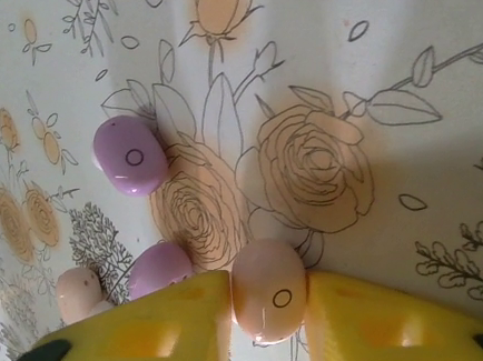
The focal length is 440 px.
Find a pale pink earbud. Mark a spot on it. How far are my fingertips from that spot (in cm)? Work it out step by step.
Where the fingertips would meet: pixel (271, 291), depth ≈ 9.3 cm
Pale pink earbud: pixel (268, 287), depth ≈ 8.4 cm
Ahead = object depth - fingertip depth = 8.4 - 9.3 = -0.9 cm
Right of the fingertips ≈ -0.1 cm
Down from the fingertips ≈ -0.5 cm
Distance = sqrt(ahead^2 + right^2 + down^2) = sqrt((-0.9)^2 + (-0.1)^2 + (-0.5)^2) = 1.0 cm
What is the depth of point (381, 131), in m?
0.073
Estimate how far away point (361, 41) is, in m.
0.071
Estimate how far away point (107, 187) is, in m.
0.140
